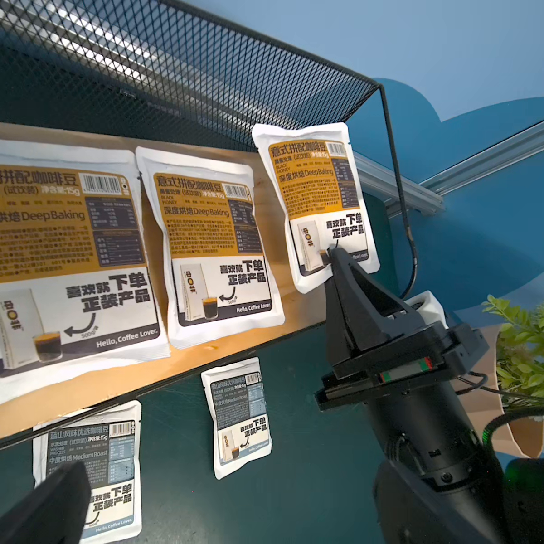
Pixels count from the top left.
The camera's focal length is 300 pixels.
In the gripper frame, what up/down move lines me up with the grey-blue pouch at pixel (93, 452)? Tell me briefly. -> It's 179 millimeters down.
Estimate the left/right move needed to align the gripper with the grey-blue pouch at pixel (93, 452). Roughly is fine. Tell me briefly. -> I'd say 134 millimeters to the left.
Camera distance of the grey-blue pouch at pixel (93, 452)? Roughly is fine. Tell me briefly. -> Its depth is about 292 millimeters.
